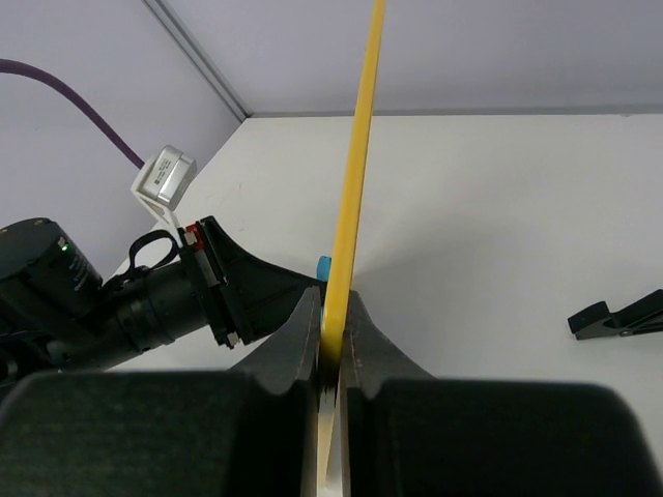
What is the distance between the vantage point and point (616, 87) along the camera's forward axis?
417mm

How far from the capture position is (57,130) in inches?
27.04

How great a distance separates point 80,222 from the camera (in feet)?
2.435

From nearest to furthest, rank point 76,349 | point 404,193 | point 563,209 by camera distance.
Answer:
point 76,349
point 563,209
point 404,193

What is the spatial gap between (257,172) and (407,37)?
0.331m

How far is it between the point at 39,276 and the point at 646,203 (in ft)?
1.505

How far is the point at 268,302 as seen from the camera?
310mm

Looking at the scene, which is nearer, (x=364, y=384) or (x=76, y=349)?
(x=364, y=384)

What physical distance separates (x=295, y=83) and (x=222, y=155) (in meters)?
0.220

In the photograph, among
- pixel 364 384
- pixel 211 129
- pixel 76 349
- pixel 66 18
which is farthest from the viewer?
pixel 211 129

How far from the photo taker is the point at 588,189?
1.242 feet

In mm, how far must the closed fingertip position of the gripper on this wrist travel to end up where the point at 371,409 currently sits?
107

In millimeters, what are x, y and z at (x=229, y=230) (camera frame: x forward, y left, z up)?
(641, 164, 38)

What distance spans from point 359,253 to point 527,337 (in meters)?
0.206

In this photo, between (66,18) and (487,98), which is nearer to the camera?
(487,98)

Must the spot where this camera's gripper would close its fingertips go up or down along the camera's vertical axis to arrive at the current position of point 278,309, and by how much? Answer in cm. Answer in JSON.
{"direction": "down", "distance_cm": 2.5}

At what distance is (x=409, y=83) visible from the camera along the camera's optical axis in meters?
0.571

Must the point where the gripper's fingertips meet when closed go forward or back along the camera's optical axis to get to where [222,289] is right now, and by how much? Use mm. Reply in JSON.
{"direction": "forward", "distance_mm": 142}

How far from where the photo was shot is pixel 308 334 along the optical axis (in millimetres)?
100

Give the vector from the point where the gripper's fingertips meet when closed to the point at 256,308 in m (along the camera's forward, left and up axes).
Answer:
(0.156, 0.056, -0.023)

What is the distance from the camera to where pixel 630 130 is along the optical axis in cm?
39.5

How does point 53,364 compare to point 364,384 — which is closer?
point 364,384

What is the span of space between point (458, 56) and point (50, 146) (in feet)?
2.195

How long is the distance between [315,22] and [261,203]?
0.275m

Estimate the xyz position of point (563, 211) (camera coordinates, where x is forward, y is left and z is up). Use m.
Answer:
(0.379, -0.217, 0.040)

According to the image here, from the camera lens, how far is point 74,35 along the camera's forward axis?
671 mm

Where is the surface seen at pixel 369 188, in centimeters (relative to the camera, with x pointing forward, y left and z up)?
(53.6, -4.8, 8.6)
